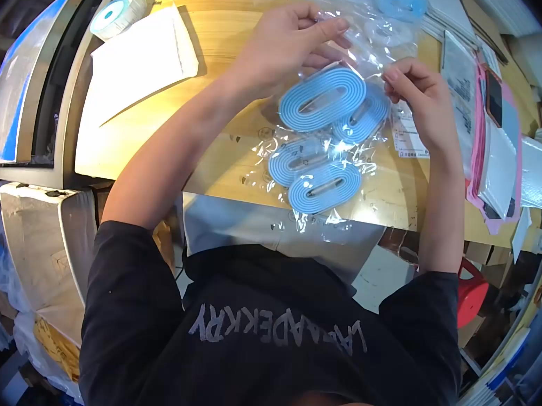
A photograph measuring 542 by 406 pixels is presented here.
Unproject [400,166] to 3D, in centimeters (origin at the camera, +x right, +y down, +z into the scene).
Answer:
(20.3, -5.7, 28.7)

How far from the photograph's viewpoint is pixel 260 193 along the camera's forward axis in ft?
0.956

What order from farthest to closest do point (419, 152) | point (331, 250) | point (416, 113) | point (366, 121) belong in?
point (331, 250), point (419, 152), point (366, 121), point (416, 113)

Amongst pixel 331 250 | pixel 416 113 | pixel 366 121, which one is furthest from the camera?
pixel 331 250

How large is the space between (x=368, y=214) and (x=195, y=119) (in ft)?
0.870

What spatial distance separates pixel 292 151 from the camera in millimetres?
262

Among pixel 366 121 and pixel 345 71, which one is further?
pixel 366 121

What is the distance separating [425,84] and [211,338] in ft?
1.204

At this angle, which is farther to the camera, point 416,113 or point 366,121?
point 366,121

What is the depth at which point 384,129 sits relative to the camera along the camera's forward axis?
0.922ft

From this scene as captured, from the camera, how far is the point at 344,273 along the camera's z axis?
45.3cm

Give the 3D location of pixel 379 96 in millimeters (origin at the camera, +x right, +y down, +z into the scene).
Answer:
(151, -149, 243)

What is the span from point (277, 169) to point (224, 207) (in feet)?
0.644

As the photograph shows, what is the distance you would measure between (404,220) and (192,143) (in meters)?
0.329

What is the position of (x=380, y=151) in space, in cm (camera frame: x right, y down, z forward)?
(16.4, -7.8, 28.4)

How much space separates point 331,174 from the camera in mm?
270

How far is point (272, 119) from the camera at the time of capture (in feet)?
0.896

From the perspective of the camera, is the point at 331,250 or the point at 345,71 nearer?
the point at 345,71

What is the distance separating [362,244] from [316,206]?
241 mm

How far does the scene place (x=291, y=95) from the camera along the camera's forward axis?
22.0 centimetres

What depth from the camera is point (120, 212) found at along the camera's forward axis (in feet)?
0.704

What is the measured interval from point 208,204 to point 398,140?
0.374m

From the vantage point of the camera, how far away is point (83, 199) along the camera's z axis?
358 mm
